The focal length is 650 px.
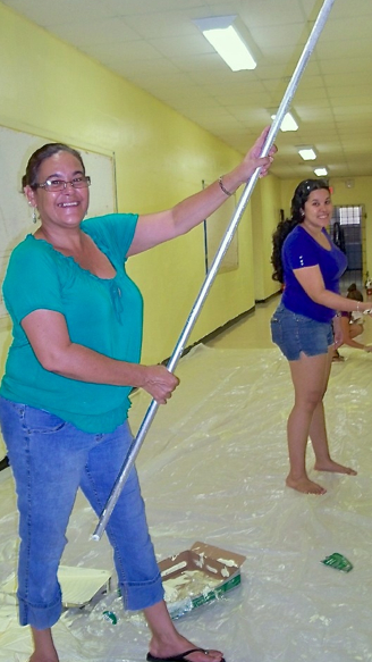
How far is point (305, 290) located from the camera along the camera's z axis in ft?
8.56

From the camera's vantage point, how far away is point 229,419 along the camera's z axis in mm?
3995

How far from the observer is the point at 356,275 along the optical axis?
1613 cm

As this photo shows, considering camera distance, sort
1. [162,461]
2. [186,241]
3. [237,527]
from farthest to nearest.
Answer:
[186,241], [162,461], [237,527]

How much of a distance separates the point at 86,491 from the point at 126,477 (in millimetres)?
167

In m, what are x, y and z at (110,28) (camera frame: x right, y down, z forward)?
(-0.47, -1.87, 4.01)

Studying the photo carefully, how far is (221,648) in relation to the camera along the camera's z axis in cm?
180

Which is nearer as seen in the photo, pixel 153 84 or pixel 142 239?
pixel 142 239

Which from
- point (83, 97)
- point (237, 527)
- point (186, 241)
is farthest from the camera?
point (186, 241)

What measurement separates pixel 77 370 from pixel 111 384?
0.09 m

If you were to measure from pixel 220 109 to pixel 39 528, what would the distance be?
5.84 m

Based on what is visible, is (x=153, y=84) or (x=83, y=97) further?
(x=153, y=84)

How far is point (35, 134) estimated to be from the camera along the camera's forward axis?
368 centimetres

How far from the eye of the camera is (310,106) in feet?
22.2

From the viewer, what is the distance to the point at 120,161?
16.4 feet

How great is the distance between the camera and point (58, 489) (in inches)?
59.6

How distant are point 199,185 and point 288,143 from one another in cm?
247

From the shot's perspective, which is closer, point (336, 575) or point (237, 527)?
point (336, 575)

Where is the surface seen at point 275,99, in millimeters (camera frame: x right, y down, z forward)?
(861, -2238, 6284)

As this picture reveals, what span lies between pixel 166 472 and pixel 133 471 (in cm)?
152

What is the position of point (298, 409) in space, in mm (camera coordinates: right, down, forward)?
(473, 328, 2744)

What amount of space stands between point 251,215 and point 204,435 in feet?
26.7

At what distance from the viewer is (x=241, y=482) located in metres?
2.98
